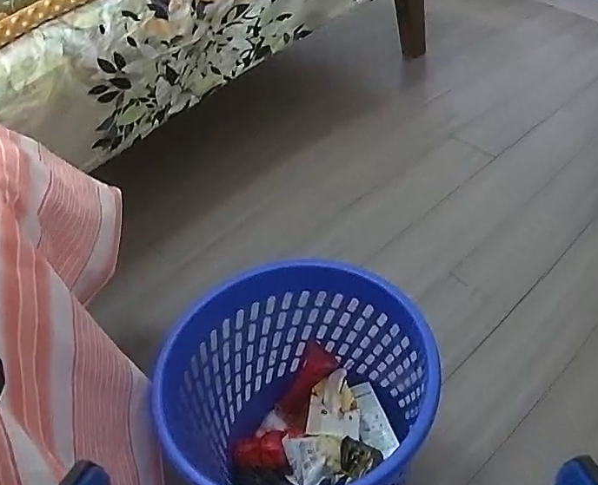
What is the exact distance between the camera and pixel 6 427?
0.893ft

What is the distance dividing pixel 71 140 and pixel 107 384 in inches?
20.03

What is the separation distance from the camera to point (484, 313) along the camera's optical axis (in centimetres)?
75.9

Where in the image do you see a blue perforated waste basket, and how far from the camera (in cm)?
(200, 349), 52.7 cm

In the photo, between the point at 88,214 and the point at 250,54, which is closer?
the point at 88,214

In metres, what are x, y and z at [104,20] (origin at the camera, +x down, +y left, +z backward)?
(-0.361, 0.307, -0.760)

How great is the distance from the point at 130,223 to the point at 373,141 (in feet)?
1.704

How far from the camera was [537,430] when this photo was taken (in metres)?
0.615

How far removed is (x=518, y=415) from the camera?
63.6 cm

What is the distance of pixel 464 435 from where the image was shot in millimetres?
630

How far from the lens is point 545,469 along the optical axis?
575 mm

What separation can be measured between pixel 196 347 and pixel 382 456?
233mm

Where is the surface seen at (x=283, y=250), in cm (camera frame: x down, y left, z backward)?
(1.3, 2.6, -91.5)

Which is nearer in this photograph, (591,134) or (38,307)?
(38,307)

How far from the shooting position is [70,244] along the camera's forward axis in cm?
48.1

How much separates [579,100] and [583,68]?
0.659ft

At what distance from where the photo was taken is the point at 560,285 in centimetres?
77.0

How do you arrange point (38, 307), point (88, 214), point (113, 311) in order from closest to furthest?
point (38, 307) → point (88, 214) → point (113, 311)
